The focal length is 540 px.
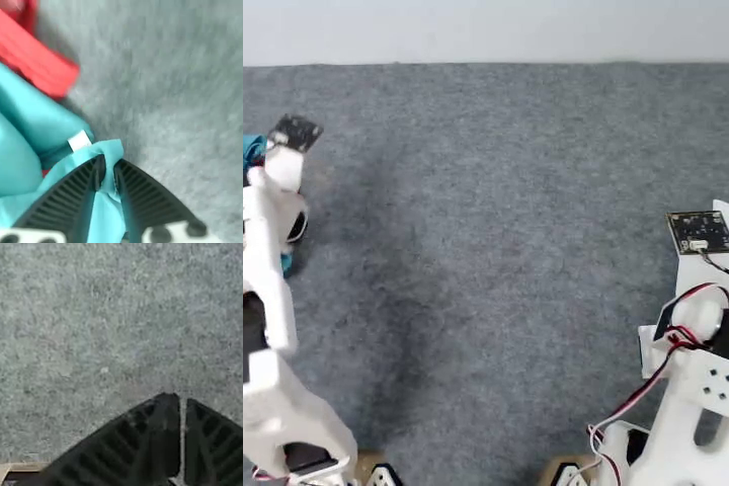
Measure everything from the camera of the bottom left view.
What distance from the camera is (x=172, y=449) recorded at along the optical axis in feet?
0.408

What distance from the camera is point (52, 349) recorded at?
22.9cm

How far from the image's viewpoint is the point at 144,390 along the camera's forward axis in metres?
0.231

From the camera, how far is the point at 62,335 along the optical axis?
227 millimetres

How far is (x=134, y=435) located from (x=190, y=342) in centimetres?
10.7

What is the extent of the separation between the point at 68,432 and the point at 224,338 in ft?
0.253

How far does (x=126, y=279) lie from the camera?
21.6 centimetres

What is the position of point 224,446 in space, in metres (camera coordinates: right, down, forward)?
(0.021, 0.017, 0.114)

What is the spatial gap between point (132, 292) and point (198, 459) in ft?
0.370

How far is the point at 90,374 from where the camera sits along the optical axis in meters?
0.231

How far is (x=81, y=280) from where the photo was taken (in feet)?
0.716

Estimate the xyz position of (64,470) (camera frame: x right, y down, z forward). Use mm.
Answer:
(-10, 20, 106)

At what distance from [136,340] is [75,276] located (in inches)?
1.37

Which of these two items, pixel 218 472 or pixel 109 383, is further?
pixel 109 383

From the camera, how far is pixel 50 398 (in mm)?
237

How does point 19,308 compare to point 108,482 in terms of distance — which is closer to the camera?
point 108,482

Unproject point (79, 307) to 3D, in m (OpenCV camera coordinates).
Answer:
(-0.017, -0.023, 0.222)

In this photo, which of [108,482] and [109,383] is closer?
[108,482]

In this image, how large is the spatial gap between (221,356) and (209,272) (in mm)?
35

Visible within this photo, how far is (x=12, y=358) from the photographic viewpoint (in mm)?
232
